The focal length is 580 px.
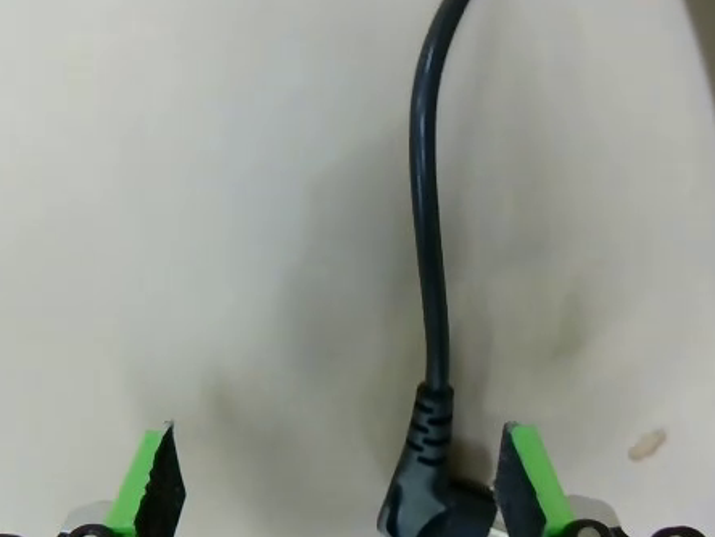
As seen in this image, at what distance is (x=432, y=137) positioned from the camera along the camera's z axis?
163 millimetres

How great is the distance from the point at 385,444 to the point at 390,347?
0.03m

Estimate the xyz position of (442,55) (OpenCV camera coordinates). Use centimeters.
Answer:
(2.5, -6.1, 15.9)

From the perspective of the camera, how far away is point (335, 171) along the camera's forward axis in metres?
0.17

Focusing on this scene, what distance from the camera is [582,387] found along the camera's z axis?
0.18m

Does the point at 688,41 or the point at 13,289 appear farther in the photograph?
the point at 13,289

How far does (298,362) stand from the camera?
185 mm

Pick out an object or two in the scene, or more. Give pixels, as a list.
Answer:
- cable [425, 202]

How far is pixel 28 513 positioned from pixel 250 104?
7.30 inches

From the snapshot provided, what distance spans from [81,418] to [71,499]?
38mm

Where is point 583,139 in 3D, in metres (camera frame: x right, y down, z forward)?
(0.071, -0.040, 0.171)

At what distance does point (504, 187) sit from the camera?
0.17m

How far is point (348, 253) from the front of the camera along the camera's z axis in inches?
7.04

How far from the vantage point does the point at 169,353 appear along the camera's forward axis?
186mm

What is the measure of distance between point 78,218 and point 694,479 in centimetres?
24.5

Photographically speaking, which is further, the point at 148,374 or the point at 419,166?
the point at 148,374

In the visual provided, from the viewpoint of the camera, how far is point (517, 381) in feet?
0.60

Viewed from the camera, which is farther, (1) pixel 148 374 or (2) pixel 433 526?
(1) pixel 148 374
